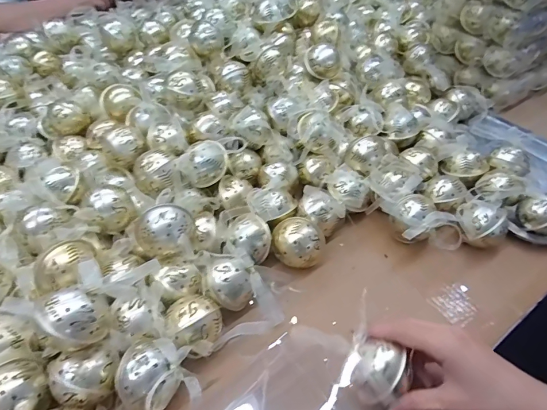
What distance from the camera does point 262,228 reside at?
434 mm

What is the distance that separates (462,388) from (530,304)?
0.616 feet

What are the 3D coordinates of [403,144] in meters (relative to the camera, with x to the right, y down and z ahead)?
(0.197, -0.092, 0.568)

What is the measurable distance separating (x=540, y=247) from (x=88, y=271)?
1.660 ft

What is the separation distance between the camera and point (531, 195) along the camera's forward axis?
45.6 centimetres

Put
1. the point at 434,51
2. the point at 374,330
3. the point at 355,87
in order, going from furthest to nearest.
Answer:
1. the point at 434,51
2. the point at 355,87
3. the point at 374,330

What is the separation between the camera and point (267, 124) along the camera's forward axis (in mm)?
522

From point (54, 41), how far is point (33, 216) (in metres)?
0.45

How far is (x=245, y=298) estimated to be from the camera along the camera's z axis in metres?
0.40

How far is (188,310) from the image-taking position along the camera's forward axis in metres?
0.36

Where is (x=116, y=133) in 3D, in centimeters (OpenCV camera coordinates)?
(-19.7, -9.0, 48.9)

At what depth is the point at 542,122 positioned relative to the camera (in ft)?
2.39

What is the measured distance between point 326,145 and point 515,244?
0.27m

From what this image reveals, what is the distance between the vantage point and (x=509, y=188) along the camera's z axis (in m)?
0.47

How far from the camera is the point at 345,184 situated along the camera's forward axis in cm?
48.3

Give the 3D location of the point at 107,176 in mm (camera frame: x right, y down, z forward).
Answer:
(-212, -37, 500)

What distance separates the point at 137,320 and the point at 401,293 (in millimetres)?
281

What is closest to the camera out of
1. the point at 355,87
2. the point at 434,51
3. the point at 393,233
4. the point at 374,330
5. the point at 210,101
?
the point at 374,330

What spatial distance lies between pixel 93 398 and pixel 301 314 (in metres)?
0.21

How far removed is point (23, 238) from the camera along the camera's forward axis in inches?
15.90

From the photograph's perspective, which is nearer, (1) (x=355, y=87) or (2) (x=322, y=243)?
(2) (x=322, y=243)

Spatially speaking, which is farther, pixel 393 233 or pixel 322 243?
pixel 393 233

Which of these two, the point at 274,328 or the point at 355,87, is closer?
the point at 274,328
